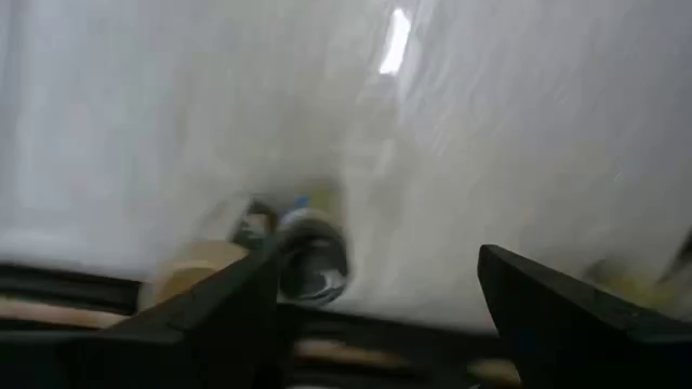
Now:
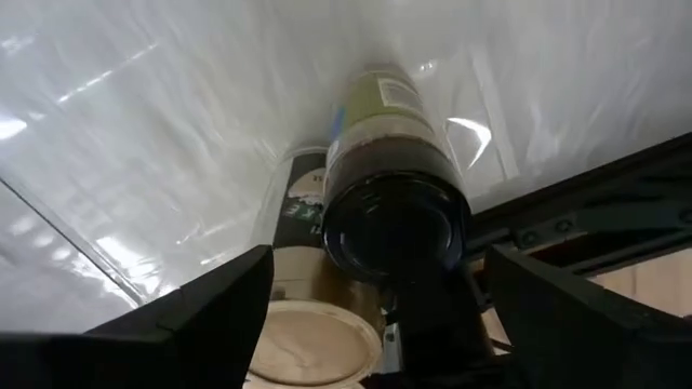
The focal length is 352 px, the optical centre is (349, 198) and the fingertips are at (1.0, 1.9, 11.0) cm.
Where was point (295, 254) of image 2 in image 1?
[231, 245]
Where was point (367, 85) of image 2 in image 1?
[324, 194]
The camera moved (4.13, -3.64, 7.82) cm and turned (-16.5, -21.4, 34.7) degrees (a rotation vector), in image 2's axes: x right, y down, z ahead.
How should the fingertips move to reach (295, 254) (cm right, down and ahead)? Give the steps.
Same point in image 1: (231, 245)
Lens distortion: small
With the camera's turn undone = (231, 245) rotated by (16.5, 21.4, -34.7) degrees = (376, 166)
Parallax in y = 166 - 254 = -88 px
Pixels from centre = 166 - 198 = -32 px
Depth = (focal length × move down - pixels from centre × move ahead) / parallax = (352 × (-3.64) - (-32) × 7.82) / (-88) = (-1281.28 - (-250.24)) / (-88) = -1031.04 / (-88) = 11.7 cm
Right of the camera = (x - centre x) × depth / focal length = (295 - 349) × 11.7 / 352 = -1.8 cm
Down from the camera = (y - centre y) × depth / focal length = (254 - 198) × 11.7 / 352 = 1.9 cm
From the fingertips = (right, down, depth) - fingertips = (-1.8, 1.9, 11.7) - (1.0, 1.9, 11.0) = (-2.8, 0.0, 0.7) cm
Is that point where the fingertips would close? maybe
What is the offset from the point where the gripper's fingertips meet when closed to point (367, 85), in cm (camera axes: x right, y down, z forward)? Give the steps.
Same point in image 1: (324, 194)
Lens distortion: small
With the camera's turn undone = (324, 194) rotated by (16.5, 21.4, -34.7) degrees = (423, 68)
Parallax in x = 423 - 367 = 56 px
Pixels from centre = 423 - 349 = 74 px
Depth = (focal length × move right - pixels from centre × move ahead) / parallax = (352 × 4.13 - 74 × 7.82) / 56 = (1453.76 - 578.68) / 56 = 875.08 / 56 = 15.6 cm
Right of the camera = (x - centre x) × depth / focal length = (367 - 349) × 15.6 / 352 = 0.8 cm
Down from the camera = (y - centre y) × depth / focal length = (85 - 198) × 15.6 / 352 = -5.0 cm
From the fingertips = (right, down, depth) - fingertips = (0.8, -5.0, 15.6) - (1.0, 1.9, 11.0) = (-0.2, -6.9, 4.6) cm
Is that point where the fingertips would close? no
